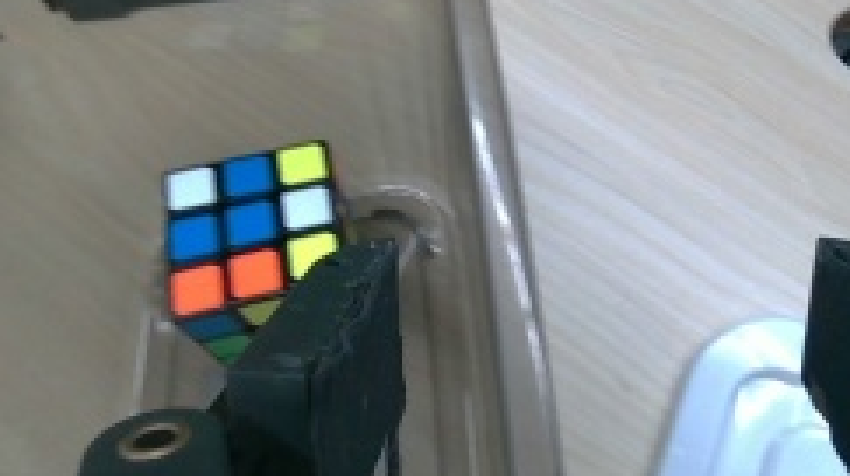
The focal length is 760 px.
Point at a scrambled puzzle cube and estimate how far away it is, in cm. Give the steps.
Location: (253, 204)
Edge pixels: (169, 270), (345, 238)
Size in the image = √((345 − 169)² + (270 − 238)²) = 179 px
Real size ≈ 5.6 cm
Depth = focal length × real size / size in the image = 760 × 5.6 / 179 = 23.8 cm
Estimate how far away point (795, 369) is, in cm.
28.4
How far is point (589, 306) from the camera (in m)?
0.302
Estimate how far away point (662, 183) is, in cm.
32.9
